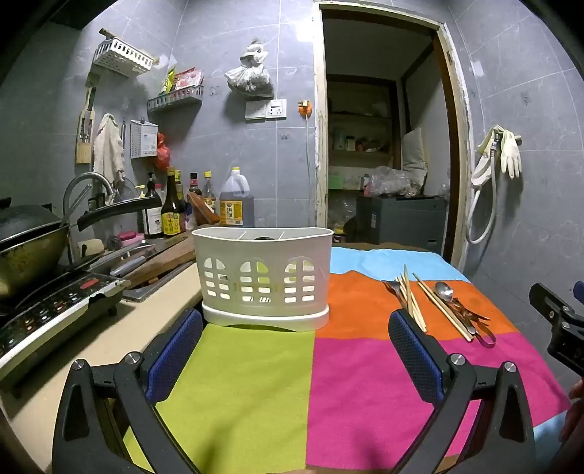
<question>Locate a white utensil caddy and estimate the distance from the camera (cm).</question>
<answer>(x=262, y=280), 26.8 centimeters</answer>
